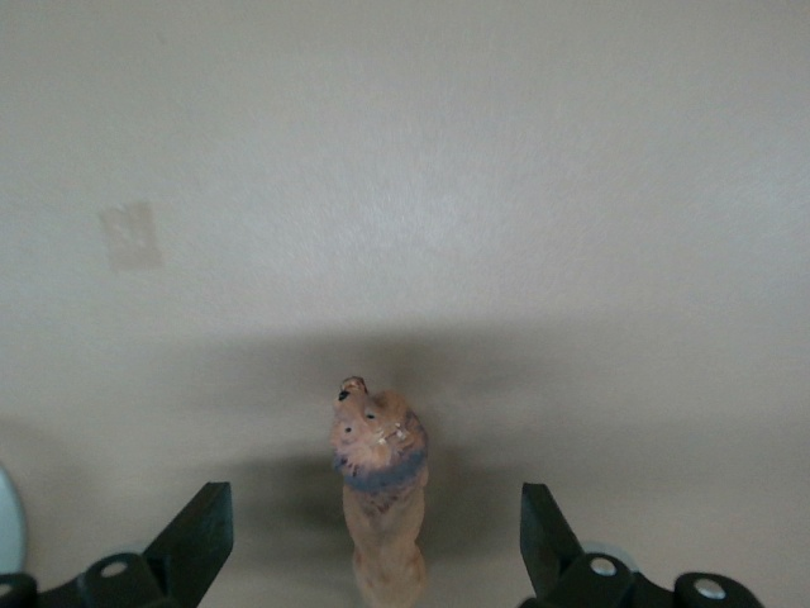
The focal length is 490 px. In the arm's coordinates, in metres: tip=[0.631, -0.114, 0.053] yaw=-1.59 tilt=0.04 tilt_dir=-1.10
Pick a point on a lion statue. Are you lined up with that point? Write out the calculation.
Lion statue: pixel (380, 488)
Where the gripper would land: (378, 495)
Gap right in the picture ≈ 0.001 m
Gap up in the picture ≈ 0.004 m
Picture right, in the arm's axes = (cos(yaw), sin(yaw)) = (cos(-1.59), sin(-1.59)) = (-0.019, -1.000)
Picture up, in the arm's axes = (-sin(yaw), cos(yaw)) = (1.000, -0.019)
Move = gap right · picture right + gap up · picture up = 0.001 · (-0.019, -1.000) + 0.004 · (1.000, -0.019) = (0.004, -0.001) m
Goal = tip + move = (0.631, -0.114) + (0.004, -0.001) = (0.635, -0.115) m
Distance to move = √(0.004² + (-0.001)²) = 0.004 m
Lined up (within 0.02 m)? 0.004 < 0.02, so yes
